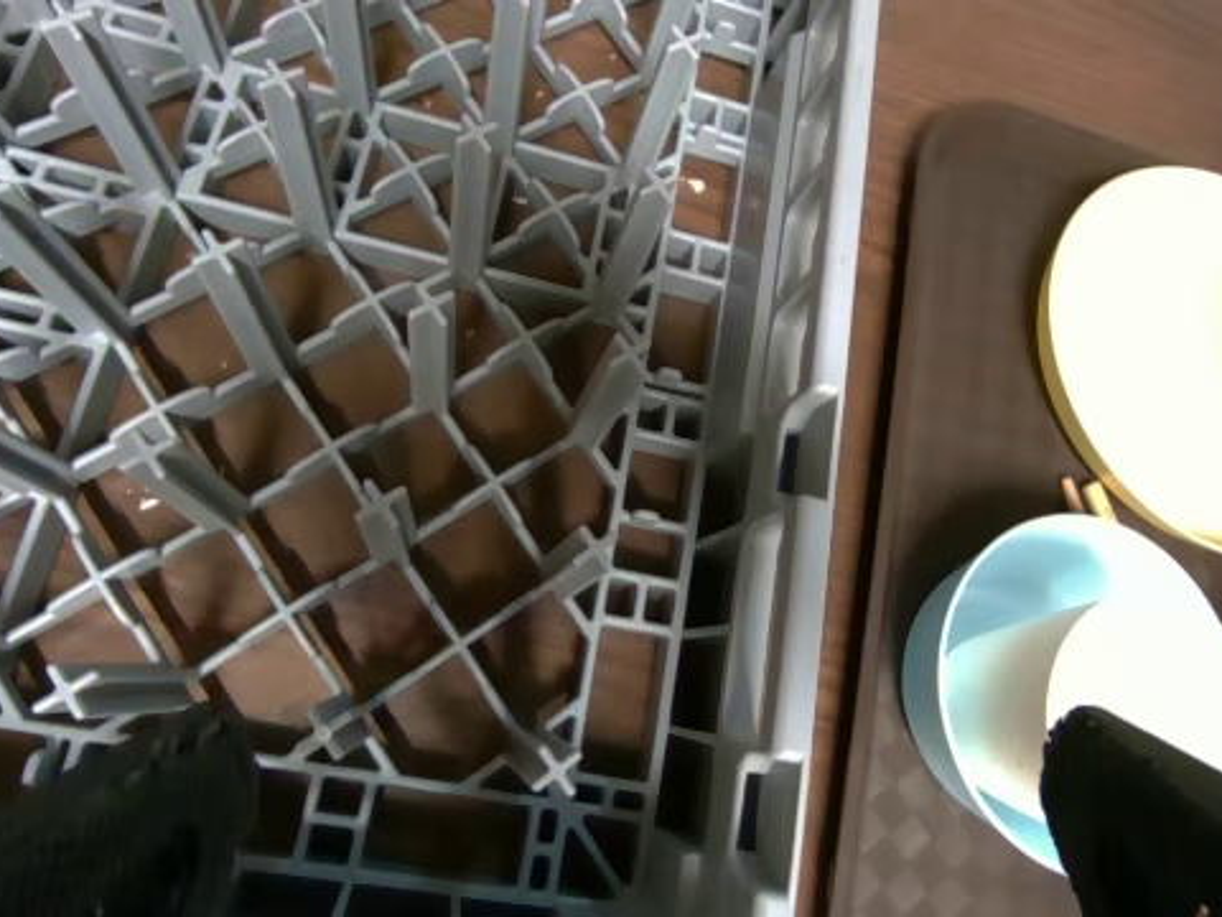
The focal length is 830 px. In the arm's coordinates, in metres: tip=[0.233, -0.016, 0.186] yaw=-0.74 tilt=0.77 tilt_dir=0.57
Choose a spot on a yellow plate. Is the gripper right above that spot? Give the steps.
Yellow plate: pixel (1213, 347)
Spot straight below the gripper: (497, 714)
Gap right in the image ≈ 0.321 m
Gap up in the image ≈ 0.164 m
Image right, in the arm's axes = (cos(yaw), sin(yaw)) = (cos(-0.74), sin(-0.74)) = (0.738, -0.674)
Image up, in the arm's axes = (-sin(yaw), cos(yaw)) = (0.674, 0.738)
Move = gap right × image right + gap up × image up = 0.321 × (0.738, -0.674) + 0.164 × (0.674, 0.738) = (0.347, -0.095) m
New position = tip + move = (0.233, -0.016) + (0.347, -0.095) = (0.580, -0.111) m
Length of the move = √(0.347² + (-0.095)²) = 0.360 m
Lined up (within 0.02 m)? 0.360 ≥ 0.02, so no
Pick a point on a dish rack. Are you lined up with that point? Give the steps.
Dish rack: pixel (332, 411)
Spot straight below the gripper: (497, 714)
Gap right in the image ≈ -0.063 m
Gap up in the image ≈ 0.100 m
Image right, in the arm's axes = (cos(yaw), sin(yaw)) = (cos(-0.74), sin(-0.74)) = (0.738, -0.674)
Image up, in the arm's axes = (-sin(yaw), cos(yaw)) = (0.674, 0.738)
Move = gap right × image right + gap up × image up = -0.063 × (0.738, -0.674) + 0.100 × (0.674, 0.738) = (0.021, 0.116) m
New position = tip + move = (0.233, -0.016) + (0.021, 0.116) = (0.254, 0.100) m
Length of the move = √(0.021² + 0.116²) = 0.118 m
Lined up (within 0.02 m)? 0.118 ≥ 0.02, so no
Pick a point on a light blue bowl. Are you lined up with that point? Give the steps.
Light blue bowl: pixel (1067, 559)
Spot straight below the gripper: (497, 714)
Gap right in the image ≈ 0.203 m
Gap up in the image ≈ 0.055 m
Image right, in the arm's axes = (cos(yaw), sin(yaw)) = (cos(-0.74), sin(-0.74)) = (0.738, -0.674)
Image up, in the arm's axes = (-sin(yaw), cos(yaw)) = (0.674, 0.738)
Move = gap right × image right + gap up × image up = 0.203 × (0.738, -0.674) + 0.055 × (0.674, 0.738) = (0.187, -0.096) m
New position = tip + move = (0.233, -0.016) + (0.187, -0.096) = (0.420, -0.112) m
Length of the move = √(0.187² + (-0.096)²) = 0.210 m
Lined up (within 0.02 m)? 0.210 ≥ 0.02, so no
